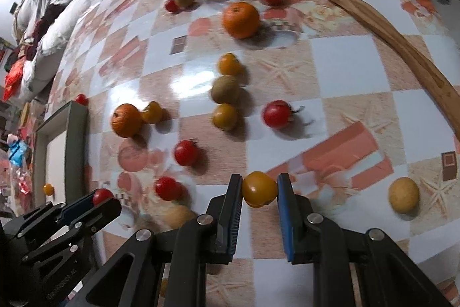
With a dark bar growing down from the image's top, would the orange fruit near (240, 16) stay uncovered longer than the pale yellow round fruit near (404, 193)? no
Numbering the items starting from the image's right edge, which gets number 1, the orange fruit near (240, 16) or the pale yellow round fruit near (404, 193)? the pale yellow round fruit
Along the camera's left-right direction, which way would the yellow tomato near (260, 189) have to move to get closer to the pale yellow round fruit near (404, 193): left or right? right
If the camera moved only as far as the pale yellow round fruit near (404, 193) is away, would it still fall short of the orange fruit near (240, 16)? yes
